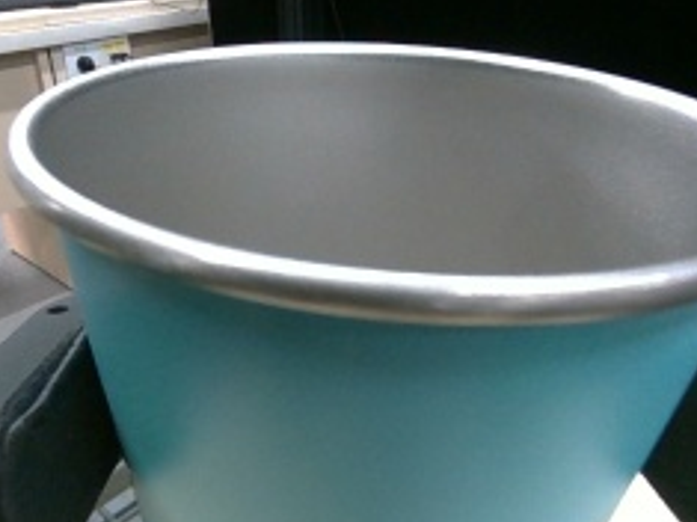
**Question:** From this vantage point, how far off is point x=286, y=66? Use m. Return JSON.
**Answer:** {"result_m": 0.115}

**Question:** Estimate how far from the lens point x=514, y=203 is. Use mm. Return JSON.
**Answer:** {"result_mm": 117}

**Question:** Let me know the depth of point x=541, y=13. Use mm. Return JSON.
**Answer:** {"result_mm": 1060}

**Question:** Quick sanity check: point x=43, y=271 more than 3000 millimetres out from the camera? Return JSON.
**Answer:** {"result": false}

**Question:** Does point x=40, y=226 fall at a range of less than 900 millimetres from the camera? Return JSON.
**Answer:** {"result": false}

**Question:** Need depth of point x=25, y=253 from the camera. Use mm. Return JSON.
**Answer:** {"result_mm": 2007}

